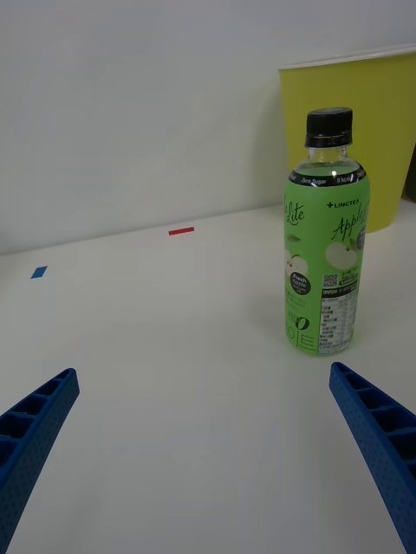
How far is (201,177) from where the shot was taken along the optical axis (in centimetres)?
60.7

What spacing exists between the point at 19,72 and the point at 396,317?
23.66 inches

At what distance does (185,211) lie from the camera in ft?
2.093

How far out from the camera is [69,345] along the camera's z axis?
15.21 inches

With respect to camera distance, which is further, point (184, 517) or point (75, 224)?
point (75, 224)

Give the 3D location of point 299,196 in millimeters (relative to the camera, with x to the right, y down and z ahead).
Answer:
(67, -60, 247)

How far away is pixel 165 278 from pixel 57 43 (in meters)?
0.370

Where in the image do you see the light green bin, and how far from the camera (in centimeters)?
[364,121], 41.3 centimeters

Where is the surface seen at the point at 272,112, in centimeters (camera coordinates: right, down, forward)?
(11.0, -27.7, 56.6)

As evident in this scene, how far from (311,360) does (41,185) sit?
20.52 inches

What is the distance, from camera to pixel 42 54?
1.596 ft

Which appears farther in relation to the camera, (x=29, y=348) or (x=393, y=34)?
(x=393, y=34)

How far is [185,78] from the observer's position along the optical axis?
0.524 metres

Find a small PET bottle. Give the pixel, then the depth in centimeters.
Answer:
(327,241), 25.3 centimeters

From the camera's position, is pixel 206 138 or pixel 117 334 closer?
pixel 117 334

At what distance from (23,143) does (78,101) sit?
113mm

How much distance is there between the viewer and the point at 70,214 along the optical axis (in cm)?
61.3

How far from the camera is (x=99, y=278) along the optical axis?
1.674 feet

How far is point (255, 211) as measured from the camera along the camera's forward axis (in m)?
0.638
